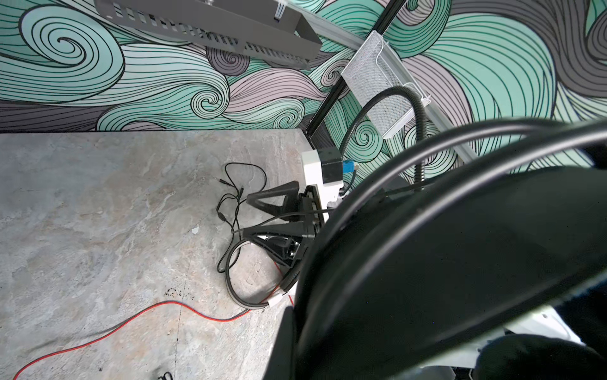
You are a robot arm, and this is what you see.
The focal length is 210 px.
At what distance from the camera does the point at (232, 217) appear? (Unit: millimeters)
601 millimeters.

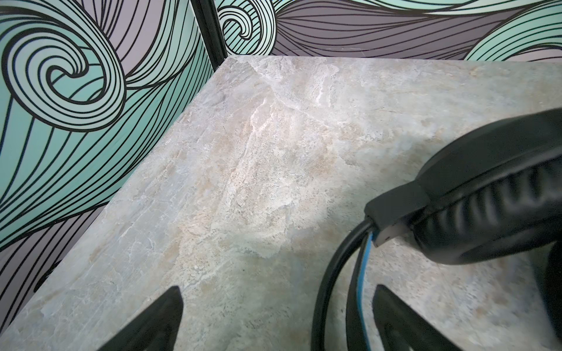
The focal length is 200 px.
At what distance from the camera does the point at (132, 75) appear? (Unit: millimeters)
279 millimeters.

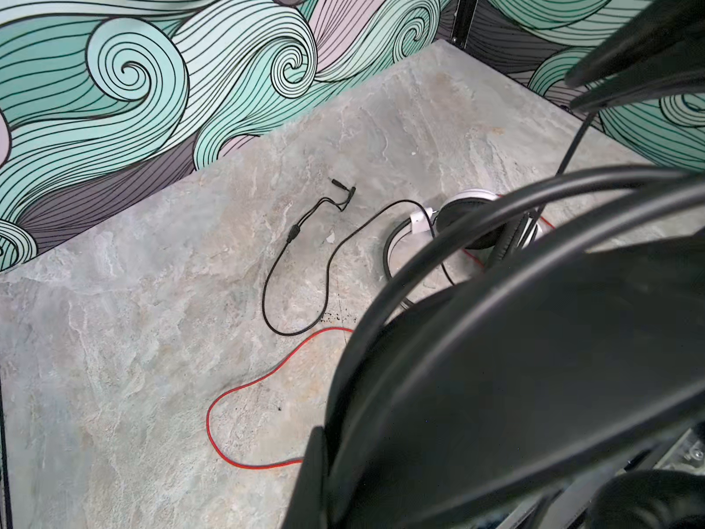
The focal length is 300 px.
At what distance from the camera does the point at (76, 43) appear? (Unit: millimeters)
411 millimeters.

